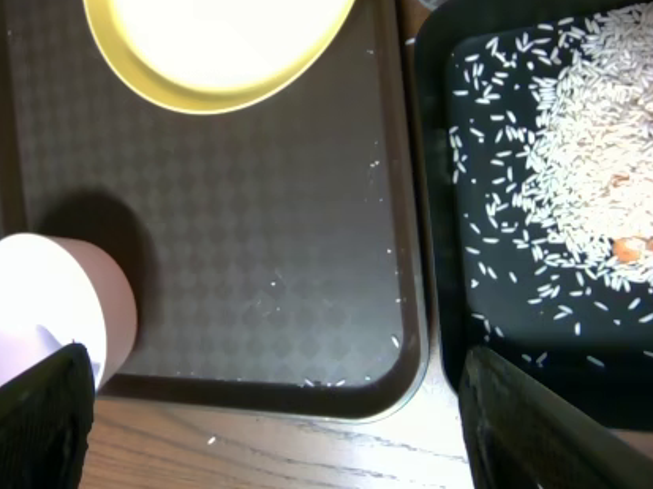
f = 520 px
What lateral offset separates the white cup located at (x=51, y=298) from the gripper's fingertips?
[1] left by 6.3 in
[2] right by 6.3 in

1

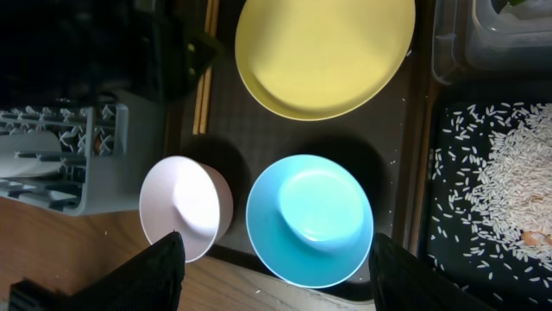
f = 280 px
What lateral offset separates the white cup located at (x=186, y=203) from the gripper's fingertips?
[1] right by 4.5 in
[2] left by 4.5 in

2

